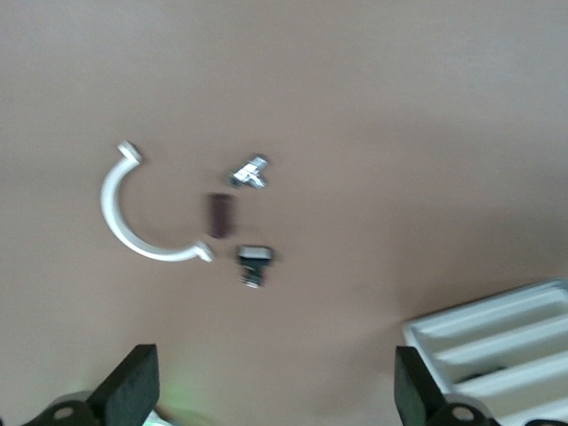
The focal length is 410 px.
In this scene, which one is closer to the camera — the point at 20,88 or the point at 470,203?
the point at 20,88

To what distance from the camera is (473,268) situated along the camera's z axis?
2.157ft

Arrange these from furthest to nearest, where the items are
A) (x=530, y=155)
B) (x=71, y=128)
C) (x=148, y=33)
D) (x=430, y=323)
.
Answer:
1. (x=430, y=323)
2. (x=530, y=155)
3. (x=71, y=128)
4. (x=148, y=33)

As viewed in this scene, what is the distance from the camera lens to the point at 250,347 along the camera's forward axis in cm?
68.8

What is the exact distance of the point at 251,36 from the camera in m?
0.524

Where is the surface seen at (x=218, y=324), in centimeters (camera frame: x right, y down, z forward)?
(-10.7, 18.3, 67.0)

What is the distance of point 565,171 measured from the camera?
23.83 inches

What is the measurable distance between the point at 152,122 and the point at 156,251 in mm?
189

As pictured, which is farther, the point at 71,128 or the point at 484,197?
the point at 484,197

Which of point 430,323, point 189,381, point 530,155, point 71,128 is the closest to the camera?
point 71,128

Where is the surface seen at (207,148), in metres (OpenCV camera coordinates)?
(-0.107, -0.090, 0.572)

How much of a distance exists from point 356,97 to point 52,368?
25.76 inches

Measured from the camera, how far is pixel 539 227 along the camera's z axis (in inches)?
25.05

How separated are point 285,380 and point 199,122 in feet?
1.527

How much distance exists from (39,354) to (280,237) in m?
0.444

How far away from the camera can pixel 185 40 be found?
52.3 cm

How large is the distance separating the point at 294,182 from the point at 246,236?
0.111 meters

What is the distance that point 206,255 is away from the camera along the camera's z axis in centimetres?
60.8

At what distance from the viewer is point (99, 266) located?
62.6cm

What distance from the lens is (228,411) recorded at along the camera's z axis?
735 millimetres

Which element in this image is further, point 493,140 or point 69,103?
point 493,140

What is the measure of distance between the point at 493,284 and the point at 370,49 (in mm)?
438

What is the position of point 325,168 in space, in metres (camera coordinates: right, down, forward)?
(0.060, -0.065, 0.588)
